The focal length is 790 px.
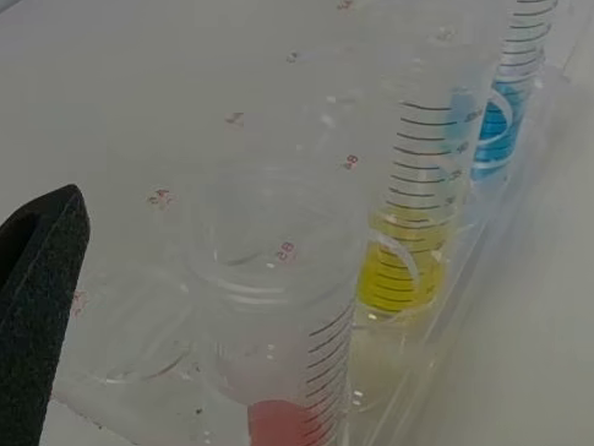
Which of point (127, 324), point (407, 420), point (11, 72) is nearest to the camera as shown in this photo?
point (407, 420)

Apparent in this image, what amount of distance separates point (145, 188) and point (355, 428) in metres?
0.131

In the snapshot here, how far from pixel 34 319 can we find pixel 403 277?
5.71 inches

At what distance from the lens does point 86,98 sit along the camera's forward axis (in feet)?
1.152

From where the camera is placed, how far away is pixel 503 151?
0.286 meters

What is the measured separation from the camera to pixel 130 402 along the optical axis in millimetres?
244

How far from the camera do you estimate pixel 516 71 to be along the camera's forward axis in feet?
0.843

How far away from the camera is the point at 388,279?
9.13 inches

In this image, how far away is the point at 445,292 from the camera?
28.3 cm

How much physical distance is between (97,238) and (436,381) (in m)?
0.133

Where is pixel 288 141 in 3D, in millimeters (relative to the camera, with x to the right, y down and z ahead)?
(-3, -34, 338)

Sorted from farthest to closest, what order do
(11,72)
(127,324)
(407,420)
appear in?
(11,72), (127,324), (407,420)

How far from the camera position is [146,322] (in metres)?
0.267

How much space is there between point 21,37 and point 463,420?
271 mm

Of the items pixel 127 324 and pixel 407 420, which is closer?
pixel 407 420

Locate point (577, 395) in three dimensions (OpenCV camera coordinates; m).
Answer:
(0.092, 0.057, 0.255)

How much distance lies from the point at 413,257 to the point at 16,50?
237 millimetres

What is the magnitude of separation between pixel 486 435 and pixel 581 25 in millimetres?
258

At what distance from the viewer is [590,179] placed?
0.329m

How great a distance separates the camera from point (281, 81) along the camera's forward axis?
368 mm

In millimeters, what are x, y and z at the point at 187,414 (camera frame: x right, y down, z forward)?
(-33, 59, 242)
